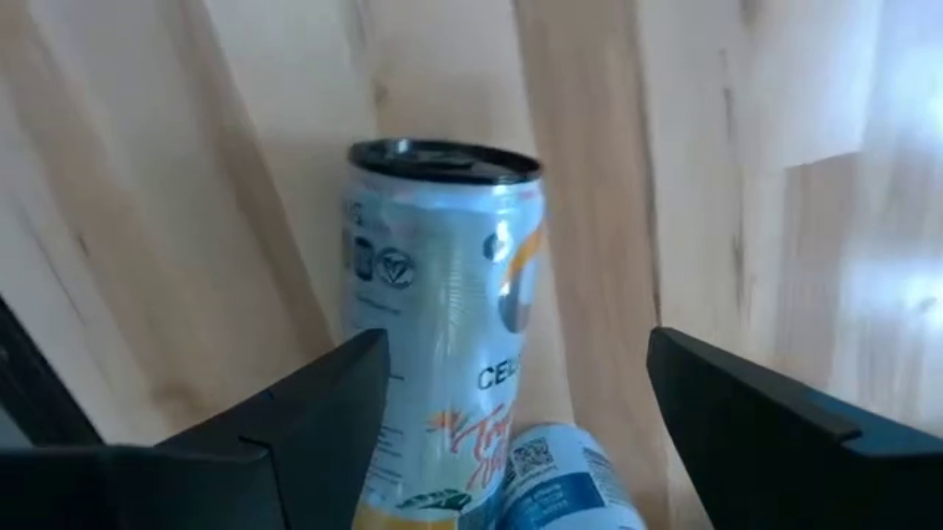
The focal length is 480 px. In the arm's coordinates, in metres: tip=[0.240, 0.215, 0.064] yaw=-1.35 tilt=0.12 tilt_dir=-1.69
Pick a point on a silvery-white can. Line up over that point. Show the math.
Silvery-white can: pixel (441, 308)
Where the gripper would land: (511, 307)
Error right in the picture ≈ -0.019 m
Error up in the picture ≈ 0.003 m
Picture right, in the arm's axes = (cos(yaw), sin(yaw)) = (cos(-1.35), sin(-1.35)) = (0.219, -0.976)
Picture up, in the arm's axes = (-sin(yaw), cos(yaw)) = (0.976, 0.219)
Move = error right × picture right + error up × picture up = -0.019 × (0.219, -0.976) + 0.003 × (0.976, 0.219) = (-0.001, 0.019) m
Goal = tip + move = (0.240, 0.215) + (-0.001, 0.019) = (0.239, 0.234) m
Distance to move = √((-0.001)² + 0.019²) = 0.019 m
Lined up before the move (within 0.02 m)? 0.019 < 0.02, so yes
